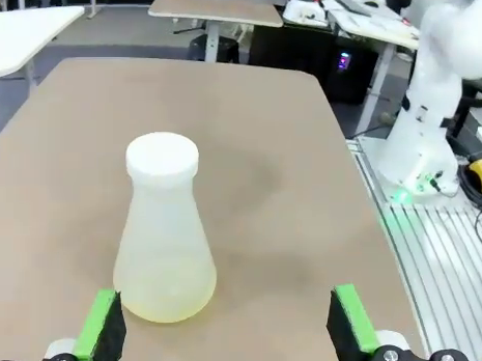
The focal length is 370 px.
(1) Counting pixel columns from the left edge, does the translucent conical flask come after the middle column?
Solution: no
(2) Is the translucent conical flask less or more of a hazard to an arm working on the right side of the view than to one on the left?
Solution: less
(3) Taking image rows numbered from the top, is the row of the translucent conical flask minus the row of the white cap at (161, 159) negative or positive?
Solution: positive
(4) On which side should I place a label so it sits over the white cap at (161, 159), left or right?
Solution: left
